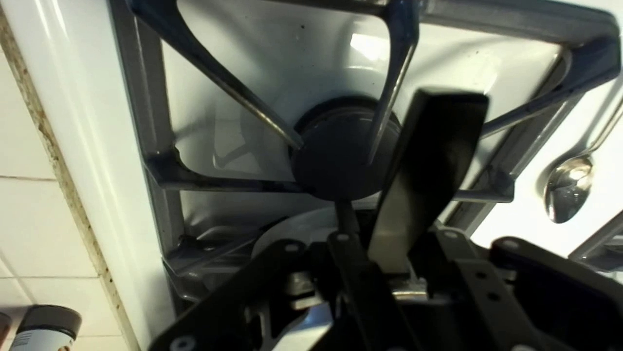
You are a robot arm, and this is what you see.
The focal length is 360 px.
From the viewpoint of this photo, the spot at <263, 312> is 94 mm away.
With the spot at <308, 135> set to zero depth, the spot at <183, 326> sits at -134 mm.
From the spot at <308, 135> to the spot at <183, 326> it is 150 mm.
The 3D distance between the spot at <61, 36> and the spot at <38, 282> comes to 226 mm.
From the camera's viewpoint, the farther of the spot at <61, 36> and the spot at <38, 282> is the spot at <38, 282>.
